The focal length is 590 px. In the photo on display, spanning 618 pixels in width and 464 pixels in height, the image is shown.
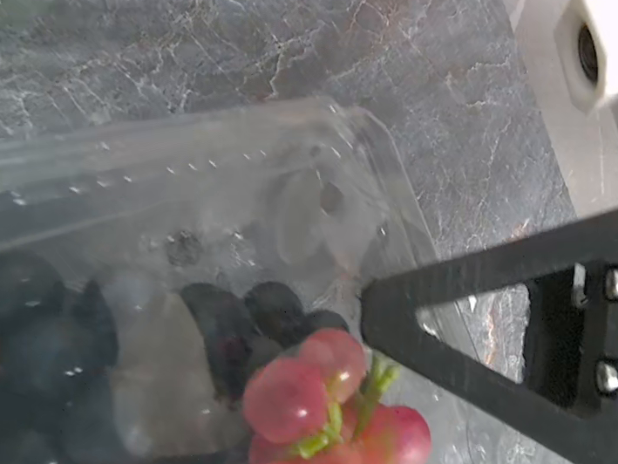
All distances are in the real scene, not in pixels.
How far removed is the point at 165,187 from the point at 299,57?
3.68 inches

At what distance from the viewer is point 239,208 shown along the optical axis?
0.225 meters

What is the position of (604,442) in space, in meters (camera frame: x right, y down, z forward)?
(0.068, 0.045, 0.120)

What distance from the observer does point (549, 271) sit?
0.443 ft

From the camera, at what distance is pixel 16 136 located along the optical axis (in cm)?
18.4

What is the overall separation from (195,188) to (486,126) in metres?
0.221

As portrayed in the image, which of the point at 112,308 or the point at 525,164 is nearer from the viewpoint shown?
the point at 112,308

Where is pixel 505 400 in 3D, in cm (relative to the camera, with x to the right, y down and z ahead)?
(4.8, 3.9, 13.4)

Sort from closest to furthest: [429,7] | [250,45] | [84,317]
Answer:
[84,317], [250,45], [429,7]

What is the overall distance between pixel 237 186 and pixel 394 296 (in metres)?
0.096

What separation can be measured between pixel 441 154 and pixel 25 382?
0.758ft

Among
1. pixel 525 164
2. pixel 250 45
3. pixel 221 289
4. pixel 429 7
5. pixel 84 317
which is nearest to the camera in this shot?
pixel 84 317

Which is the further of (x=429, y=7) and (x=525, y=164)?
(x=525, y=164)

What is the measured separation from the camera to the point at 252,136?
0.239 meters

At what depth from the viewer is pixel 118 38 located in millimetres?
214

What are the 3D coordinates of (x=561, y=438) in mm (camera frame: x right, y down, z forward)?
(60, 46, 127)

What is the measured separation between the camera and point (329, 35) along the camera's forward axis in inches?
11.30

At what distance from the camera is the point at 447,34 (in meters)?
0.364

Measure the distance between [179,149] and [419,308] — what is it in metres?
0.108

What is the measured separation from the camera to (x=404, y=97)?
0.316m

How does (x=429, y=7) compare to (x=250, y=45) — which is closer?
(x=250, y=45)

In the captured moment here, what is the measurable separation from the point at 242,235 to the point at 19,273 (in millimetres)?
71

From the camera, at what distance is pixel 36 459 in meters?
0.157
